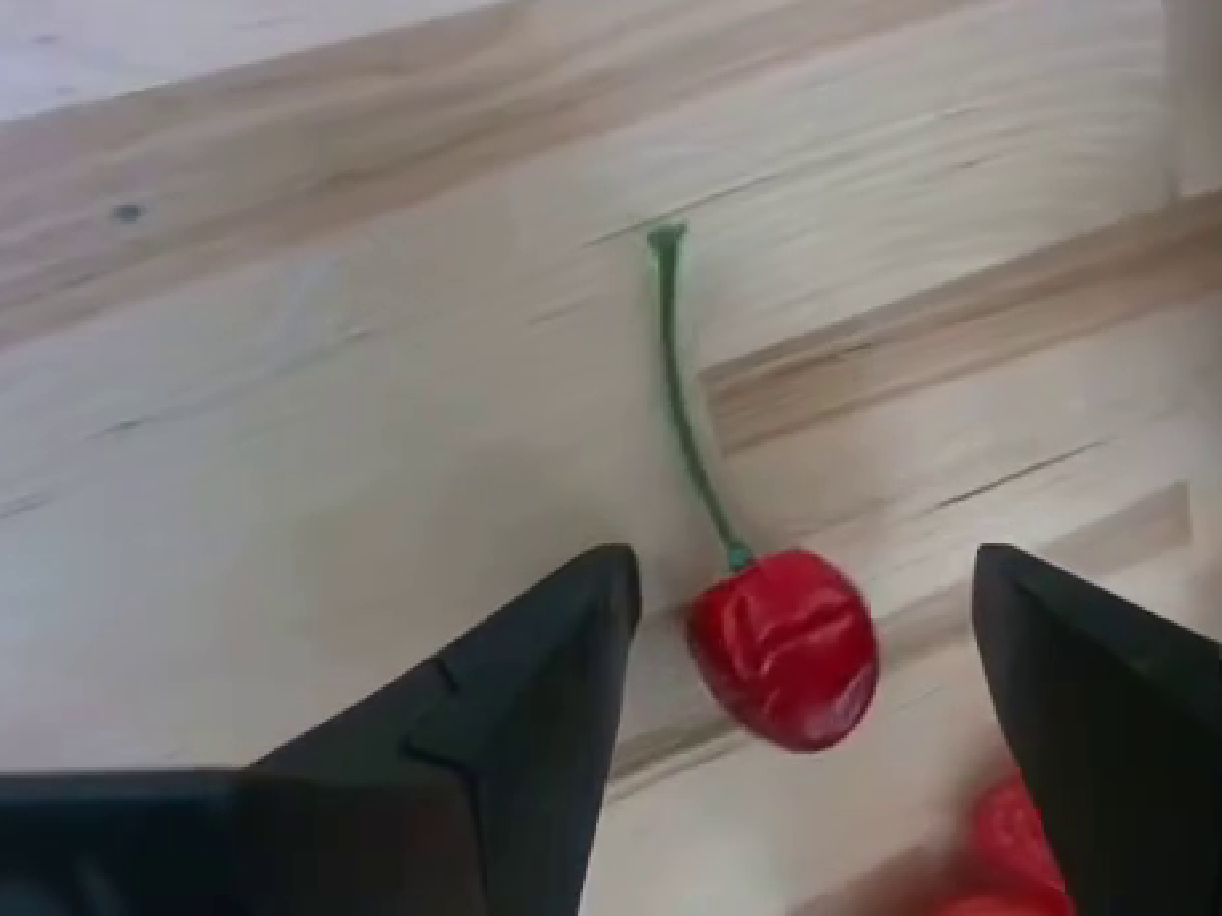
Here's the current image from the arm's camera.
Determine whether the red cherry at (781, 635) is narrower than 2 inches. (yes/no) Yes
